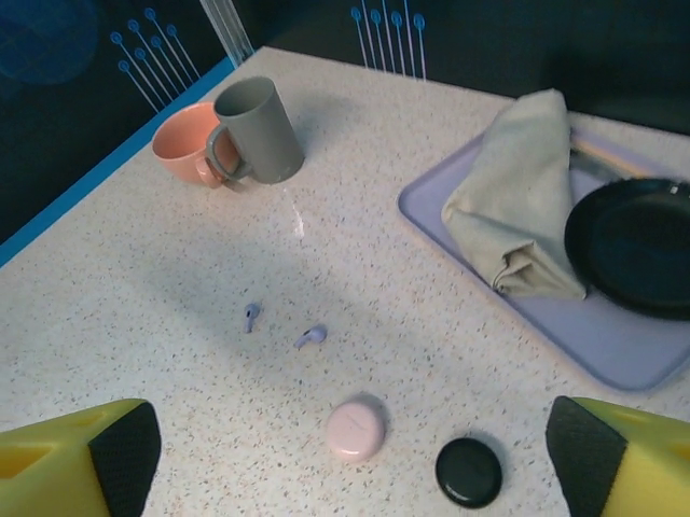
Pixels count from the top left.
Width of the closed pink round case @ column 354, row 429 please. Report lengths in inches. About 1.9 in
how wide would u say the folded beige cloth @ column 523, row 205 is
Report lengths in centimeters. About 13.1 cm
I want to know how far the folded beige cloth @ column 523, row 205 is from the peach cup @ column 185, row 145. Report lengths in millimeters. About 467 mm
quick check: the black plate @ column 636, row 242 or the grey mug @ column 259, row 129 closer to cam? The black plate
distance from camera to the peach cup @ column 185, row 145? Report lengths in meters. About 0.612 m
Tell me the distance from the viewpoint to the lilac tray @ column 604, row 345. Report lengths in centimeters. About 34.9 cm
